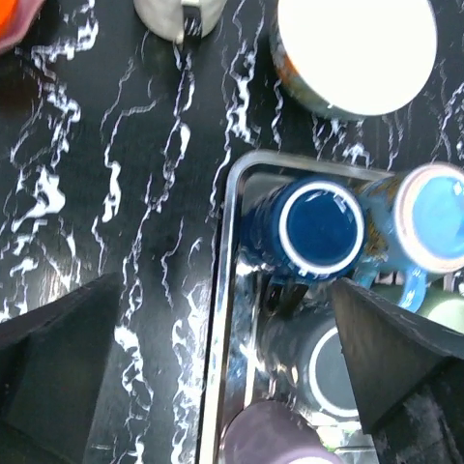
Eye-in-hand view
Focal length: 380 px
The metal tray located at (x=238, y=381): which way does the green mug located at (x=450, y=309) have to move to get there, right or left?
left
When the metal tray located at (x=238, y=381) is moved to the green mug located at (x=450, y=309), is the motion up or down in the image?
up
